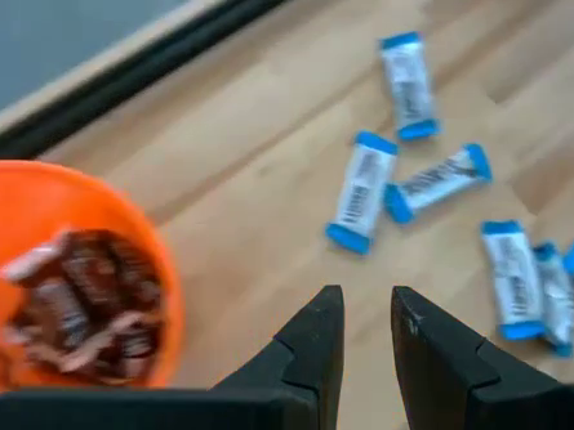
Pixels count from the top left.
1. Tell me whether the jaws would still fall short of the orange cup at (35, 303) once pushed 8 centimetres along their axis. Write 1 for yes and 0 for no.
1
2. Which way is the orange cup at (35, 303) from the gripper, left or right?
The orange cup at (35, 303) lies to the gripper's left.
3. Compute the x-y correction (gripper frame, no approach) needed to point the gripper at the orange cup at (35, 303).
To line the gripper up with the orange cup at (35, 303) in its own frame, it should move 19.7 centimetres left and 7.3 centimetres down.
